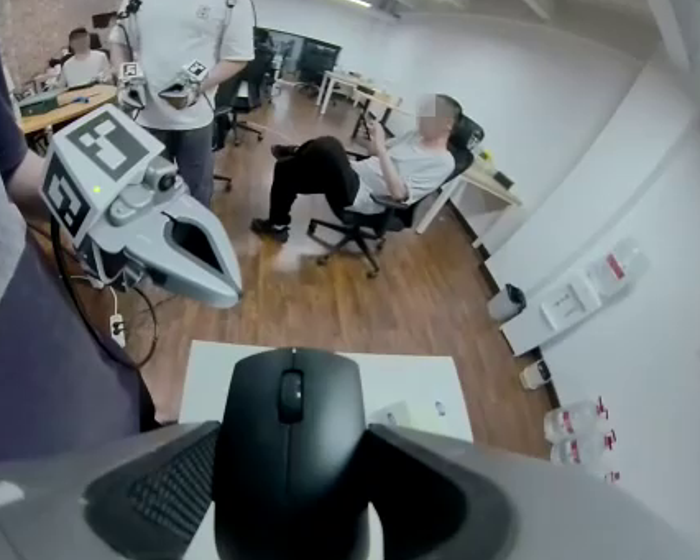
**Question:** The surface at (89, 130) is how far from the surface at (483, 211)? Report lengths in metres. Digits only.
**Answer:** 3.48

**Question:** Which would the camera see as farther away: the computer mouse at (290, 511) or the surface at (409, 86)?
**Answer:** surface at (409, 86)

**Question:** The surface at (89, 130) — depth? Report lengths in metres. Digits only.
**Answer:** 0.11

